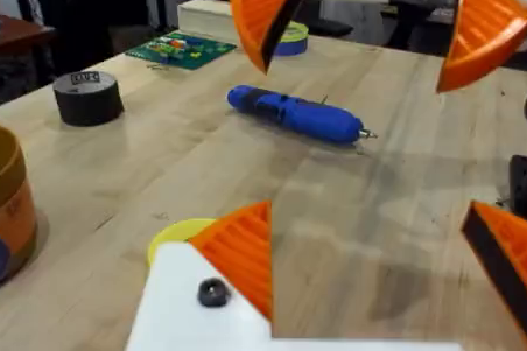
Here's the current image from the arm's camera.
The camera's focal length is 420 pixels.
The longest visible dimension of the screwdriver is 22.3 centimetres.
